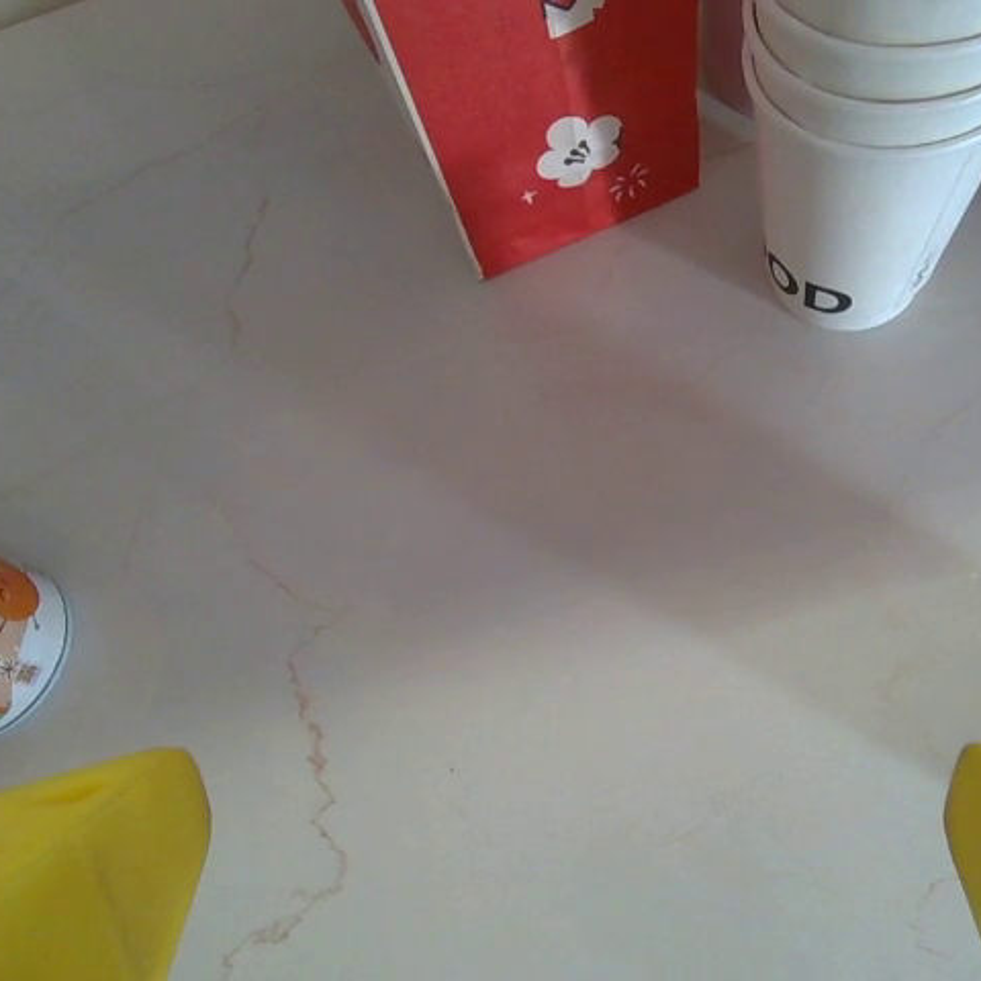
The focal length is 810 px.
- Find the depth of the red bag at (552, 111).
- It's 29 cm away.
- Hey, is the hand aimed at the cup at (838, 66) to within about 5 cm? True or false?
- false
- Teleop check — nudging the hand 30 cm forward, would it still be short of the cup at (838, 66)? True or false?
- false
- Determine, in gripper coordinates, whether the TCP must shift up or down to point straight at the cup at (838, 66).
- Go up.
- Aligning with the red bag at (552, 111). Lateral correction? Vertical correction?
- Correction is 1 cm left and 7 cm up.
